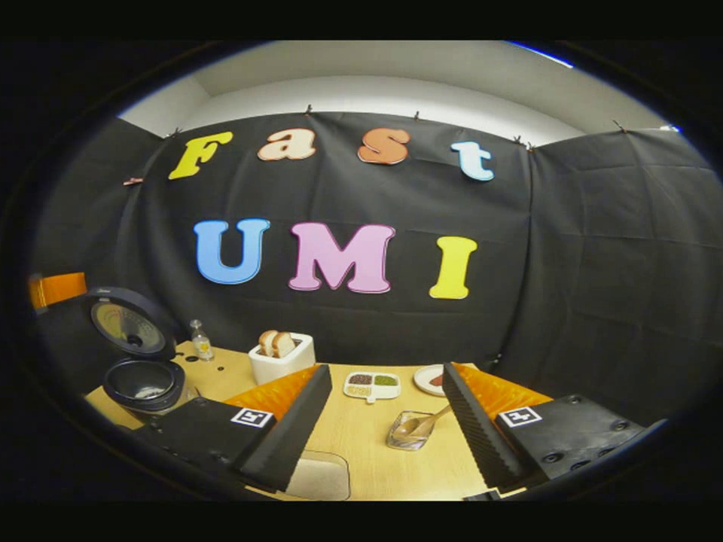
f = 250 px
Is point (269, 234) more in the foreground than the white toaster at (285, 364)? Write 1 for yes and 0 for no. 0
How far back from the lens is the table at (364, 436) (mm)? 435 mm.
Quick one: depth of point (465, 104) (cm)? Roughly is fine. 87 cm.
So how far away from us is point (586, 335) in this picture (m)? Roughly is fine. 0.59 m.
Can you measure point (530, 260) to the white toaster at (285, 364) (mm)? 1042 mm.
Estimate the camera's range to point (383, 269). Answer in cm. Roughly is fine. 85 cm.
